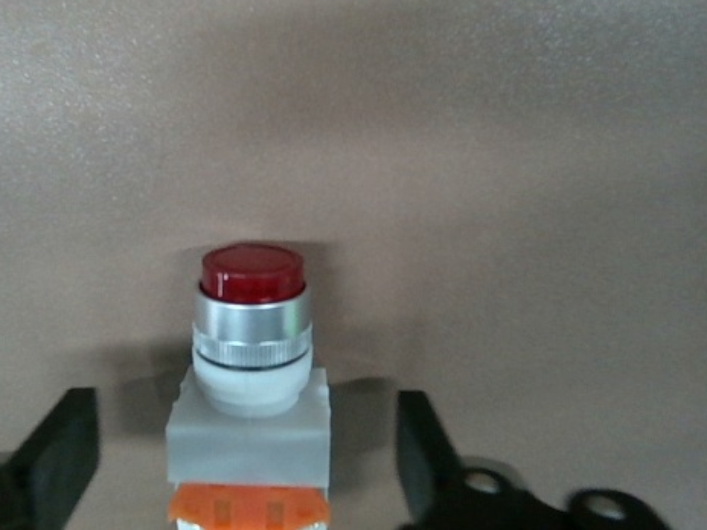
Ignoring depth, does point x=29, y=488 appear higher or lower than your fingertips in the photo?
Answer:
lower
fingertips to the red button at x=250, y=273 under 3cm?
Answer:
no
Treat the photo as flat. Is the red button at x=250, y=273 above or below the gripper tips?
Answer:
above
